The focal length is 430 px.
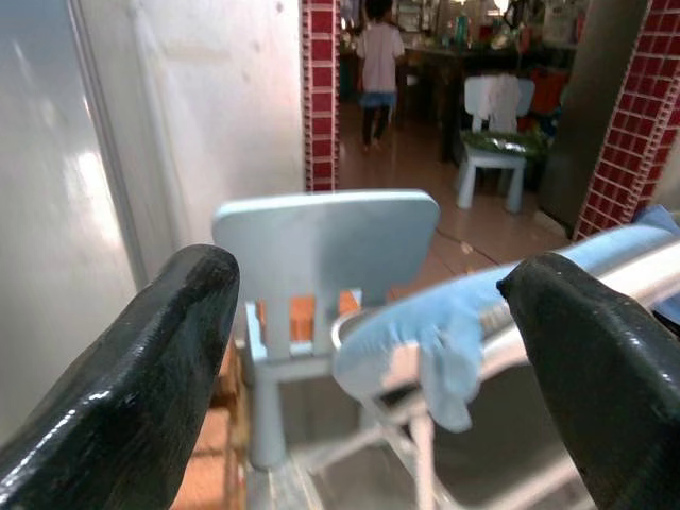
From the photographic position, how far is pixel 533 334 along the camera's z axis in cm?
9.1

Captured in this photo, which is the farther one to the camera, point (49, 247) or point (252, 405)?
point (252, 405)

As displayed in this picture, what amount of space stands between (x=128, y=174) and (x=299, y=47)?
0.463m

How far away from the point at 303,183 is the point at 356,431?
0.606 m

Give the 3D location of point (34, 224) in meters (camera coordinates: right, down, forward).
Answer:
(-0.362, -0.028, 0.510)

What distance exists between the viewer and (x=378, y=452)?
98.7 centimetres

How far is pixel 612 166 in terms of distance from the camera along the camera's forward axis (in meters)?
1.265

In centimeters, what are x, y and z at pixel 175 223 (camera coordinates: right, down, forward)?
(-38.5, -5.9, 101.0)

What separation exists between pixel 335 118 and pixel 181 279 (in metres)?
0.914

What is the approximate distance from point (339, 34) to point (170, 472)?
94.1 cm

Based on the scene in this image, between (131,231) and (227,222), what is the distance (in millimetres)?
128

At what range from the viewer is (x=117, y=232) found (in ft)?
1.790

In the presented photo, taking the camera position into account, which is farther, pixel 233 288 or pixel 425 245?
pixel 425 245

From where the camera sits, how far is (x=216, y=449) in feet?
2.581

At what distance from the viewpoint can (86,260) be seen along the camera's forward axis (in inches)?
21.59

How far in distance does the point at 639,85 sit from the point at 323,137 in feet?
2.831

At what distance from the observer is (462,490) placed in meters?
0.517

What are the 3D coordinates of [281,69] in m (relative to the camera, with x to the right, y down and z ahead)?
(-0.123, -0.373, 0.899)

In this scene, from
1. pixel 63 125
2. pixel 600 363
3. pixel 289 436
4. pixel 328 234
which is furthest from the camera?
pixel 289 436

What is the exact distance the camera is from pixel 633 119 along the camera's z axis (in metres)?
1.163

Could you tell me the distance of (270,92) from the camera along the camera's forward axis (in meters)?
0.917

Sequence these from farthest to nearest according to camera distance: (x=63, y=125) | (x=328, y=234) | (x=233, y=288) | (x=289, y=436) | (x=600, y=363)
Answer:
1. (x=289, y=436)
2. (x=328, y=234)
3. (x=63, y=125)
4. (x=233, y=288)
5. (x=600, y=363)

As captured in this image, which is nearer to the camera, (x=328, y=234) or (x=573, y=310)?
(x=573, y=310)
